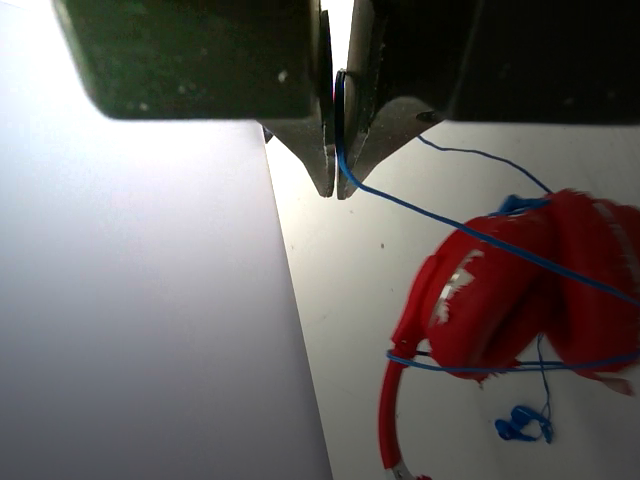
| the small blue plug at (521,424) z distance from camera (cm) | 34.5 |
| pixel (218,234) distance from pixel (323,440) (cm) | 35.6 |
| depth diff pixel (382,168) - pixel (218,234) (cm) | -12.8 |
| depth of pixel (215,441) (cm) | 50.9 |
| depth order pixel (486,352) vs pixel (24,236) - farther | pixel (24,236) |
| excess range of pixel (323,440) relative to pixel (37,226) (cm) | 11.1 |
